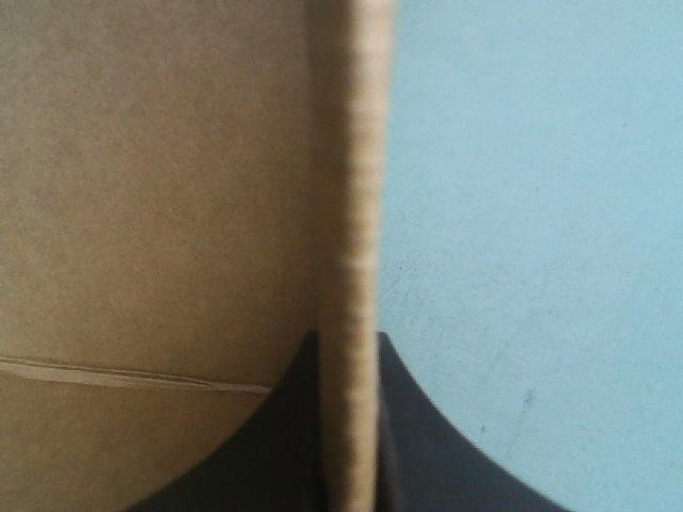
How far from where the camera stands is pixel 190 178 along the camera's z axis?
177 millimetres

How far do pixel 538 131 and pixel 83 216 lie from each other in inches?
12.90

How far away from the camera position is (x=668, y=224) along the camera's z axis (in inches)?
15.16

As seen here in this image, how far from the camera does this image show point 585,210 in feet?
1.26

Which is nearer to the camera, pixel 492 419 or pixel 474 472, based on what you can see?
pixel 474 472

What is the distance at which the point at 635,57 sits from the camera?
0.41 m

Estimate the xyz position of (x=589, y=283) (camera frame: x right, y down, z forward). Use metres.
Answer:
(0.175, 0.037, 0.373)

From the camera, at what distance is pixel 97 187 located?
0.574 ft

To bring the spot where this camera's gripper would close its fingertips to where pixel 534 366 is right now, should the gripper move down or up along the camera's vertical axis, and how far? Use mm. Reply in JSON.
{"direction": "down", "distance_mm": 59}

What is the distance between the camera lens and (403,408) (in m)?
0.09

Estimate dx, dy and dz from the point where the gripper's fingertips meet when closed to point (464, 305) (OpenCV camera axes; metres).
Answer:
(0.085, 0.020, 0.246)

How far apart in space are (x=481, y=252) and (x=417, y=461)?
31.9 centimetres

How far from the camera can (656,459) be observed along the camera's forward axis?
34.8 cm

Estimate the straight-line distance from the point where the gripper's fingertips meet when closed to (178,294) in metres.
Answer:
0.09

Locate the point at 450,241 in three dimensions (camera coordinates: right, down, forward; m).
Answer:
(0.079, 0.008, 0.378)

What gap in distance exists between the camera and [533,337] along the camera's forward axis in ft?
1.19

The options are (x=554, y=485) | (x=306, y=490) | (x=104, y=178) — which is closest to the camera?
(x=306, y=490)

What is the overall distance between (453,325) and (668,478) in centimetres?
16.7

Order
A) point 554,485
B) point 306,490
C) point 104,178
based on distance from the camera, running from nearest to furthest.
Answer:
point 306,490, point 104,178, point 554,485

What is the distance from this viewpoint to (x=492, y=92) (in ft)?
1.31

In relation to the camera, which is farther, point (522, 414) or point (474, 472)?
point (522, 414)

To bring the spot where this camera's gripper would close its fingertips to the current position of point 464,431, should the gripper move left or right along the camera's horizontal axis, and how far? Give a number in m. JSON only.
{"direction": "right", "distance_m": 0.080}

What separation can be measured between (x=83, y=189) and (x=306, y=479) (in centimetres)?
14.2

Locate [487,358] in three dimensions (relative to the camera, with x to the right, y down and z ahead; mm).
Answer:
(100, 87, 360)

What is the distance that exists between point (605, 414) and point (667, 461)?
49 millimetres

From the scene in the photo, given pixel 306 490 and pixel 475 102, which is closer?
pixel 306 490
